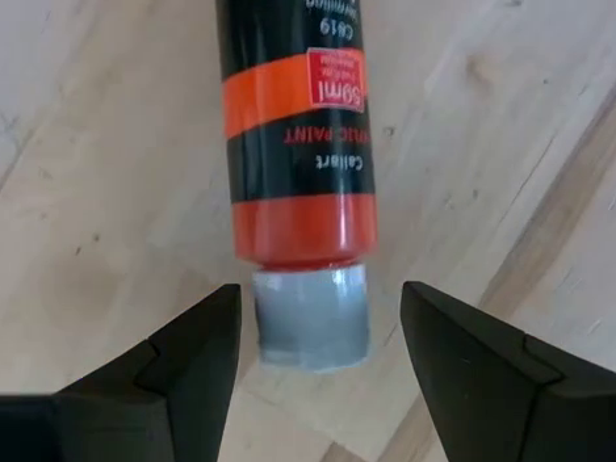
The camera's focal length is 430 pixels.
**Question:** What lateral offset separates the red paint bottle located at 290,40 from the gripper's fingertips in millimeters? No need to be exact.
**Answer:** Left by 10 millimeters

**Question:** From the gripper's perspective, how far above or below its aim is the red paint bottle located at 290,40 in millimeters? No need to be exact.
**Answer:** Up by 62 millimeters

